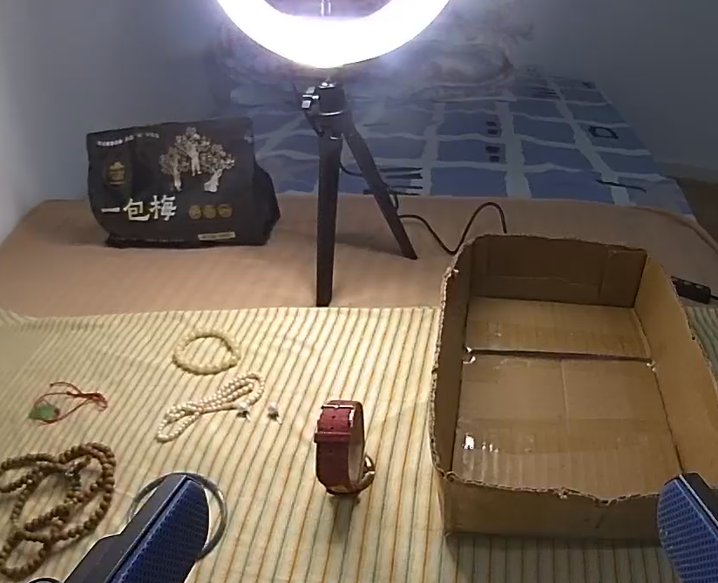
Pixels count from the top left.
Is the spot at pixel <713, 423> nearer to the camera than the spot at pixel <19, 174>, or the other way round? the spot at pixel <713, 423>
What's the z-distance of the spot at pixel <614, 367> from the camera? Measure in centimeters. around 37.4 centimetres
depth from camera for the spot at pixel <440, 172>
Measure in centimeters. around 78.4 centimetres
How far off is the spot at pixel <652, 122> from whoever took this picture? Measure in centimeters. around 149.0 centimetres
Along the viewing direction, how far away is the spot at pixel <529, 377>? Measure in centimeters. around 37.3 centimetres
